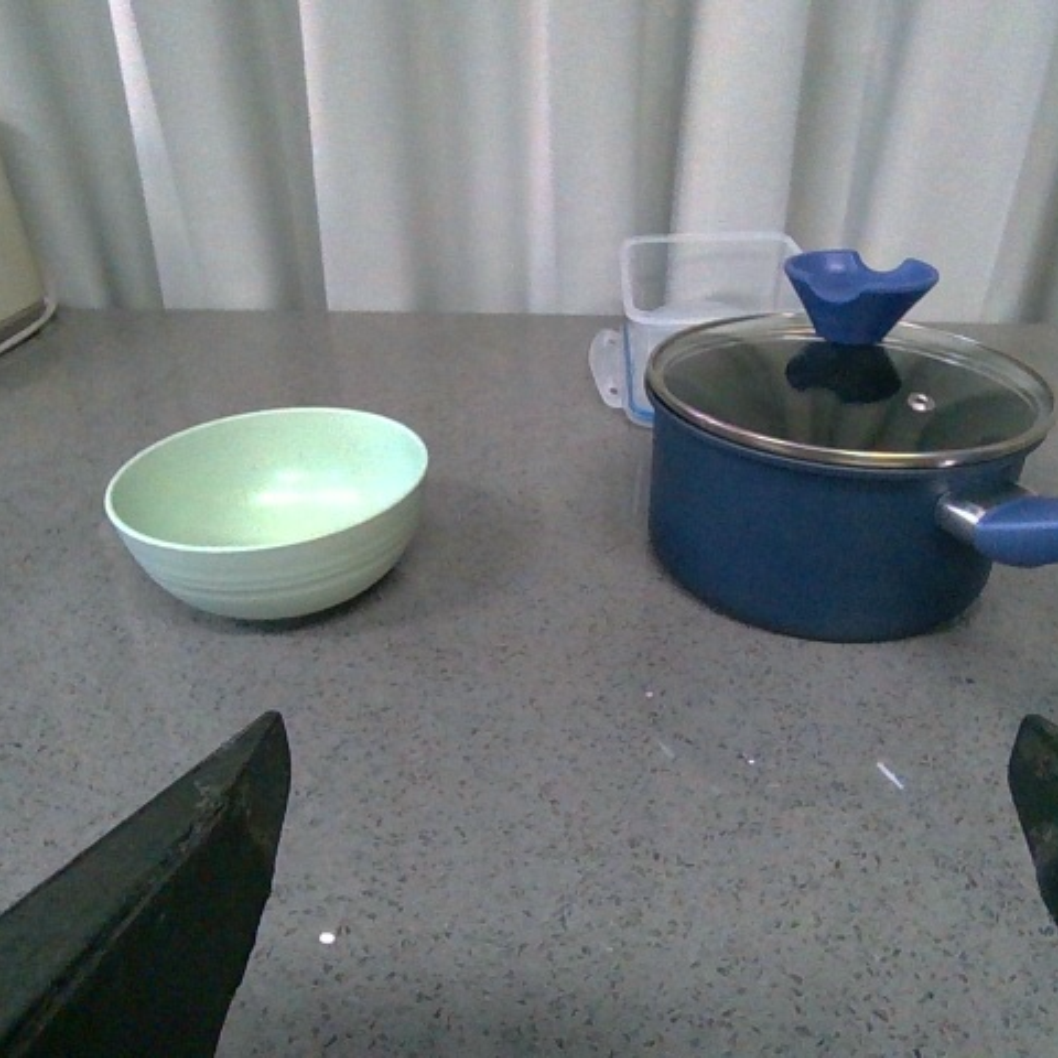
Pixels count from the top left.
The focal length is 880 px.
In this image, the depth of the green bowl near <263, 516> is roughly 42.2 centimetres.
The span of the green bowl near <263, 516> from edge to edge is 12.3 centimetres.
